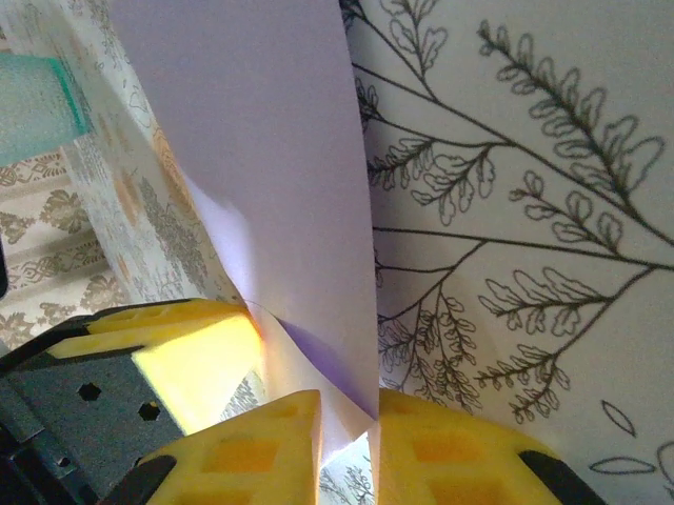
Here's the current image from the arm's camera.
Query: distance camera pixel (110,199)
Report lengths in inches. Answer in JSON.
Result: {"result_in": 13.3}
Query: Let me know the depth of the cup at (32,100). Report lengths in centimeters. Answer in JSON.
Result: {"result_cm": 26.3}
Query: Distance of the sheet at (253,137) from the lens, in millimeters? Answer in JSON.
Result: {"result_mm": 99}
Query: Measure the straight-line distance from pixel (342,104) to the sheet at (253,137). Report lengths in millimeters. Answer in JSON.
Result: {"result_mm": 36}
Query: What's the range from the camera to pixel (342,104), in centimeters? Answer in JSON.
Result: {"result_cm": 7.0}
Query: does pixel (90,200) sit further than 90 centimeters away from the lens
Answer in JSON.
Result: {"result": false}
